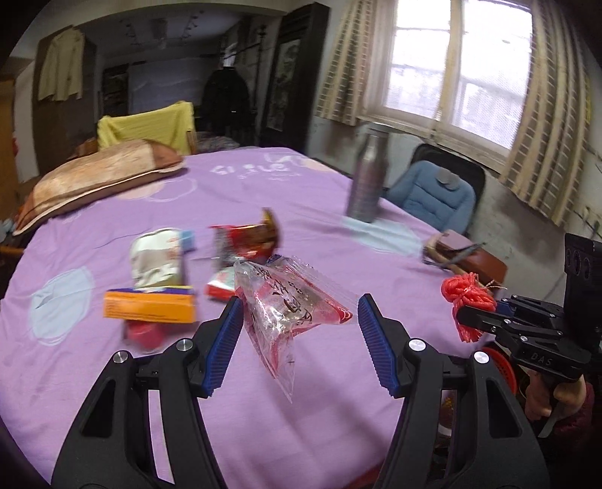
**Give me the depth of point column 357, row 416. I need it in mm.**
165 millimeters

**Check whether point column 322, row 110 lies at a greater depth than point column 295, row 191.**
Yes

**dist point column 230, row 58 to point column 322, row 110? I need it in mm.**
2677 millimeters

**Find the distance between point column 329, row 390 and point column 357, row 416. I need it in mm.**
40 millimeters

